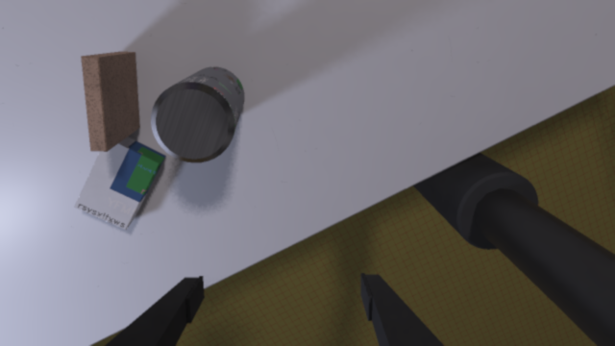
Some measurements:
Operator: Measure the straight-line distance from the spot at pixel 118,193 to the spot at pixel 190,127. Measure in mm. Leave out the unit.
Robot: 165
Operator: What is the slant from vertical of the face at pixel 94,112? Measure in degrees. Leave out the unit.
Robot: 90
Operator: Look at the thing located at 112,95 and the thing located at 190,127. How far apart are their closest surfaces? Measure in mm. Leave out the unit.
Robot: 44
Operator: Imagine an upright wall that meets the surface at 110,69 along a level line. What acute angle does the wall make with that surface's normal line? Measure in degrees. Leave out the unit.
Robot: 90
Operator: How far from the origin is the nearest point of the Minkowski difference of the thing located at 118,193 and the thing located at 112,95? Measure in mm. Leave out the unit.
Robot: 8
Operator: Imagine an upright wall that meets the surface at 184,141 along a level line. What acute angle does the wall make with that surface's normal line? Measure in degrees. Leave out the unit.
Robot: 0
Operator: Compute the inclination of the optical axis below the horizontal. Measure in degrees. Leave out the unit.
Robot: 71
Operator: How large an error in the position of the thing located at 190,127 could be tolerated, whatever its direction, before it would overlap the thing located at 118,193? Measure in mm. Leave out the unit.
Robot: 51
